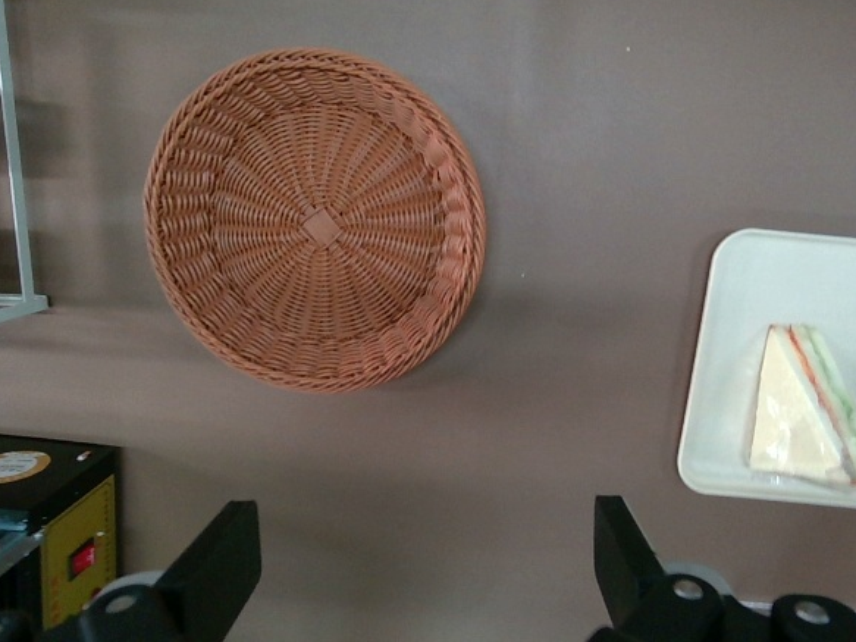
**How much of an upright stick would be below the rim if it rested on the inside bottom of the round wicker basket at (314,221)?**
approximately 45 mm

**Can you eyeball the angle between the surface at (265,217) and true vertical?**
approximately 89°

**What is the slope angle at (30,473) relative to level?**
approximately 90°

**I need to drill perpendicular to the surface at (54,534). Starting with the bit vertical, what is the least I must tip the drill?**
approximately 87°

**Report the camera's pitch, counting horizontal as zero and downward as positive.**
approximately 75°

